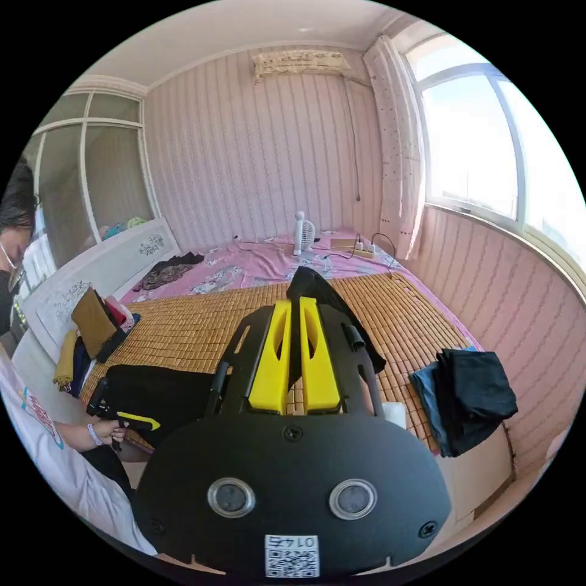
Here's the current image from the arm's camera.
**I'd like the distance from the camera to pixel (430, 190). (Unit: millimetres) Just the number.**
1154

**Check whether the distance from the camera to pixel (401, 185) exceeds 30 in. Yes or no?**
yes

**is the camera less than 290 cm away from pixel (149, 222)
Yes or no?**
yes

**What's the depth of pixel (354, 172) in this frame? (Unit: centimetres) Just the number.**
163.6

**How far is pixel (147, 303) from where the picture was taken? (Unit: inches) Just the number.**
38.7

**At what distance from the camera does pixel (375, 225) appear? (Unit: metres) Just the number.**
2.015

